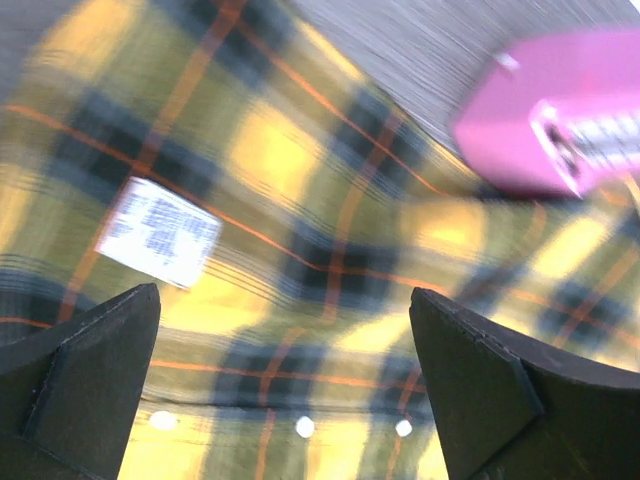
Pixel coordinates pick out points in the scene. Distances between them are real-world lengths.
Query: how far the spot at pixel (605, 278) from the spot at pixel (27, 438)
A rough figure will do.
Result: 17 inches
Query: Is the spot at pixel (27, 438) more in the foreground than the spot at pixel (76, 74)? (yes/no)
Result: Yes
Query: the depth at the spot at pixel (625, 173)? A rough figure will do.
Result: 12 inches
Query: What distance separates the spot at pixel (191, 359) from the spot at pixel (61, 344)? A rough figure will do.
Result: 7 inches
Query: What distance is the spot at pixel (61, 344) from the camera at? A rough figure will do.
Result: 3 inches
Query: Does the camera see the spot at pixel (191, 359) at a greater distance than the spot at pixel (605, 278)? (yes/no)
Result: No
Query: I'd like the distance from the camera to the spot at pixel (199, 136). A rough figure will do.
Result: 9 inches
